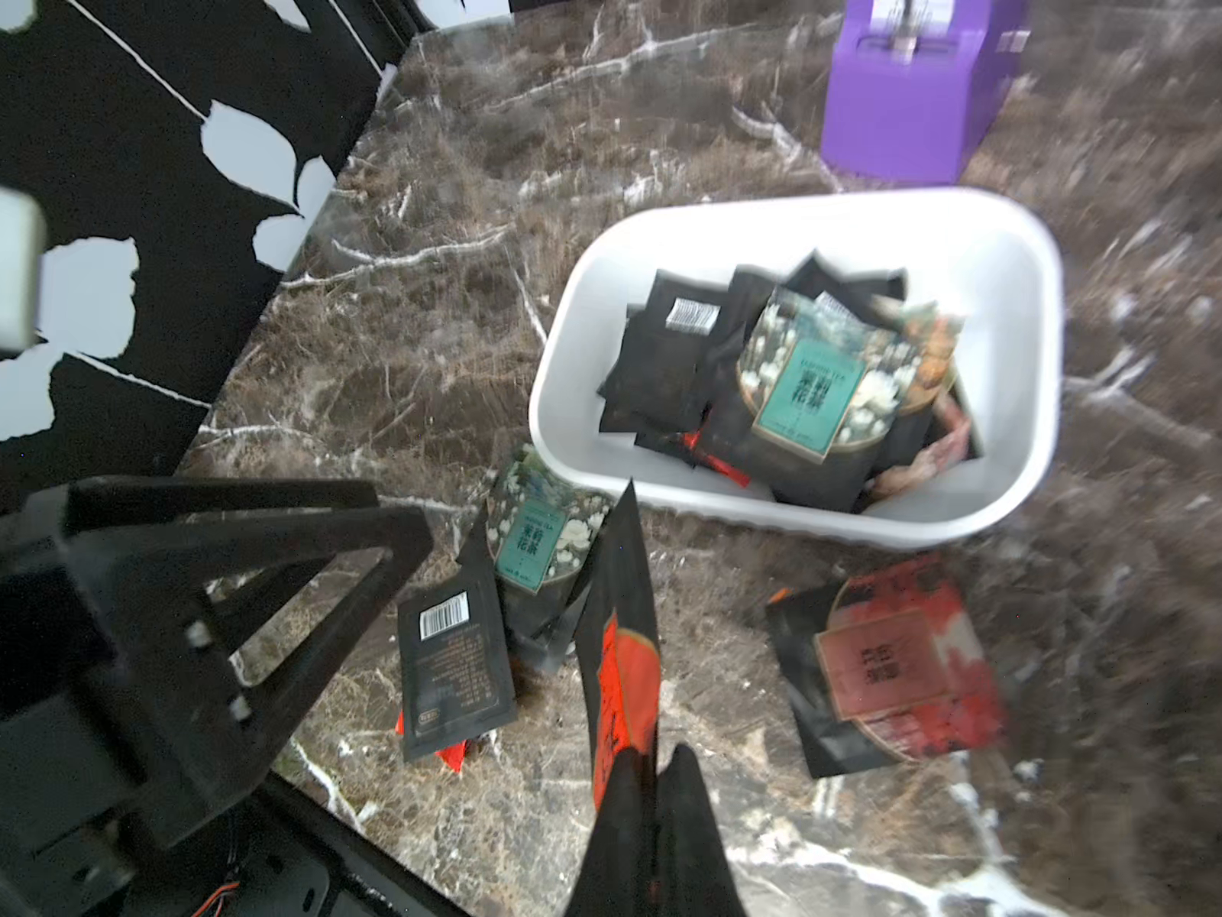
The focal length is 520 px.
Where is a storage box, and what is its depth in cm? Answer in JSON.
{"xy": [972, 246], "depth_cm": 25.4}
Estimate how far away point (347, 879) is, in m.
0.30
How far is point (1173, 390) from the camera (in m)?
0.25
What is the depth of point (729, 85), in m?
0.42
